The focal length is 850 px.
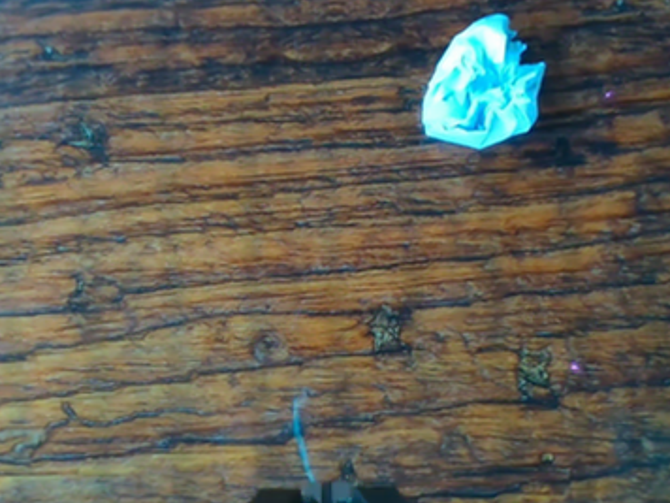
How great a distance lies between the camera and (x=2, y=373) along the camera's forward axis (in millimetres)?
423

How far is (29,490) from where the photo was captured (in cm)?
42.2

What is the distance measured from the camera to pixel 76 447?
422 mm

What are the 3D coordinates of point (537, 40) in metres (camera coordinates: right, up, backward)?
(0.101, 0.106, -0.428)

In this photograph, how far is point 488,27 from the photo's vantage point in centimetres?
38.3

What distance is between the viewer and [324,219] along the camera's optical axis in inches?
16.75

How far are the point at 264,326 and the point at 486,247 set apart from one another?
0.388 ft

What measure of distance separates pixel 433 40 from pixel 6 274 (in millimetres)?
242

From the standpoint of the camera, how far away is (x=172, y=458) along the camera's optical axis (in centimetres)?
42.3

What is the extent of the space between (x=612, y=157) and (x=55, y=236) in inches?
11.06

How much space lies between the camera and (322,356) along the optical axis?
0.424 m

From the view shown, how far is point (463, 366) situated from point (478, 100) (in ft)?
0.431

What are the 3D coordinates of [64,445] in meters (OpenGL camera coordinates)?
(-0.134, -0.096, -0.422)

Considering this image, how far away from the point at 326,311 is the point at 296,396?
0.045 metres

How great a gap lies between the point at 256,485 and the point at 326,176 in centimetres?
15.8

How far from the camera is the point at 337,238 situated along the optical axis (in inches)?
16.74

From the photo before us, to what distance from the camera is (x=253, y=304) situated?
42.4 centimetres

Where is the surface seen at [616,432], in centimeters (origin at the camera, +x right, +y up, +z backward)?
(14.1, -9.1, -42.5)
